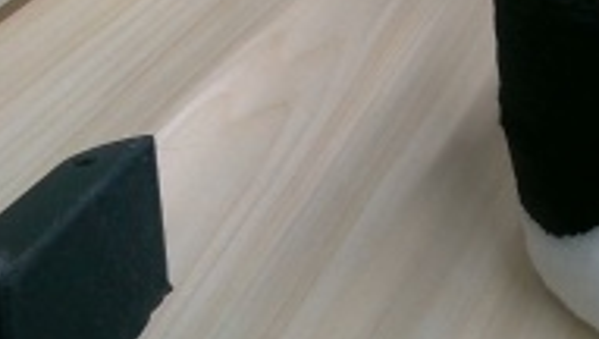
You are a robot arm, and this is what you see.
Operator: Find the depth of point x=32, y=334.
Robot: Point x=32, y=334 sits about 7.1 cm away.
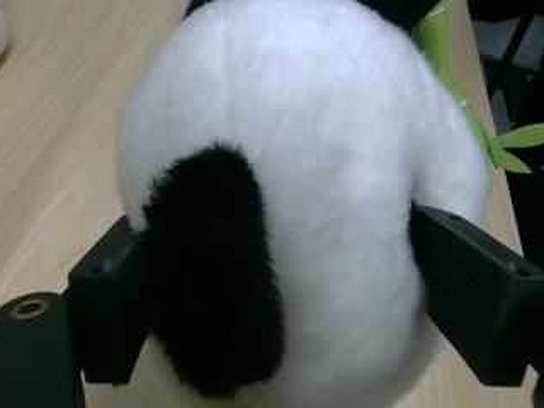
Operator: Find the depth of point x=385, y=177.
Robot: Point x=385, y=177 sits about 6.6 cm away.
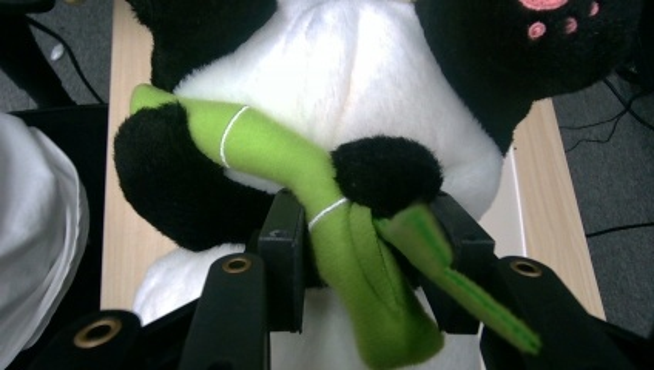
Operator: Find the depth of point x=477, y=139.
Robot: Point x=477, y=139 sits about 9.8 cm away.
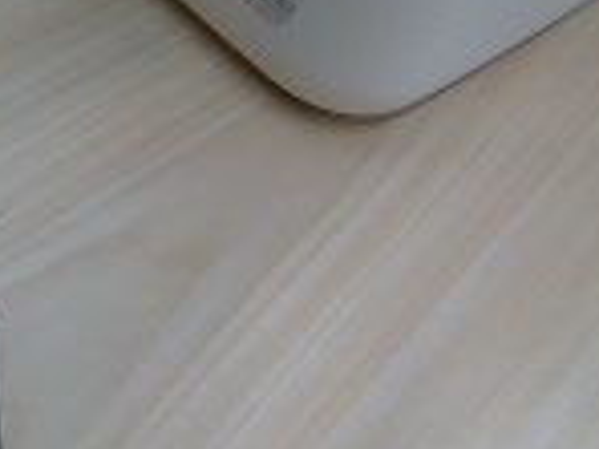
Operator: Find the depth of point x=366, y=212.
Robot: Point x=366, y=212 sits about 24.2 cm away.
